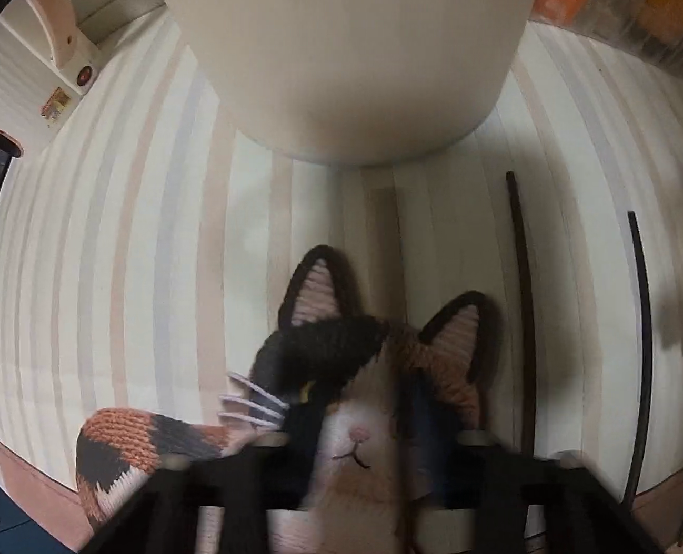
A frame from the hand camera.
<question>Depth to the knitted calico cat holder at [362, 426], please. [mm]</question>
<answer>approx. 128 mm</answer>
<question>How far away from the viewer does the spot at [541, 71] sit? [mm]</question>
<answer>approx. 154 mm</answer>
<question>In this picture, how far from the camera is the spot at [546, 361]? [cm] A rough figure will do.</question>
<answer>approx. 12 cm</answer>
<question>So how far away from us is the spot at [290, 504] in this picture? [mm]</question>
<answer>approx. 70 mm</answer>
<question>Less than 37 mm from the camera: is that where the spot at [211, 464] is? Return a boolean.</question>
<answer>false</answer>
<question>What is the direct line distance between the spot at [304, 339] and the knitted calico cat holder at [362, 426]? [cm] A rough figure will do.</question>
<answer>approx. 5 cm</answer>
